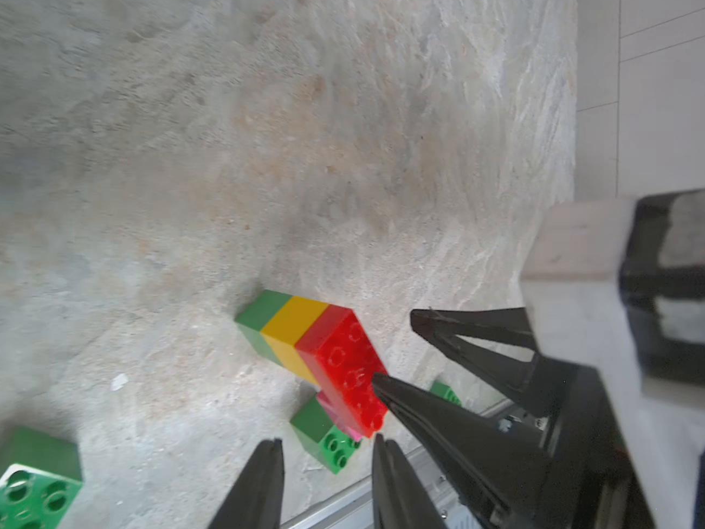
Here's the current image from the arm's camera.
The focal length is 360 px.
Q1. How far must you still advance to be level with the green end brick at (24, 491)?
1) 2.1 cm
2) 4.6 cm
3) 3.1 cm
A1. 3

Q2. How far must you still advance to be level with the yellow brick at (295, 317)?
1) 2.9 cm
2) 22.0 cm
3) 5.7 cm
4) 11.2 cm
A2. 4

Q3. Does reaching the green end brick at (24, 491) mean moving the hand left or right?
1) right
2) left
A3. 2

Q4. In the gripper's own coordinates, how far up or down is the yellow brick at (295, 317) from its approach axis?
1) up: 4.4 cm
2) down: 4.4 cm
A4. 2

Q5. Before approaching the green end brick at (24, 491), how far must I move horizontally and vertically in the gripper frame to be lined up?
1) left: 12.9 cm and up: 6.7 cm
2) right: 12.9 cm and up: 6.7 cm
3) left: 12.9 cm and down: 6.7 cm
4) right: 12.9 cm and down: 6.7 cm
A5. 3

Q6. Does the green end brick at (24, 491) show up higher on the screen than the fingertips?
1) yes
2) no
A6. 2

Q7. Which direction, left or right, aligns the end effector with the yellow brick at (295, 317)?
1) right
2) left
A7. 2

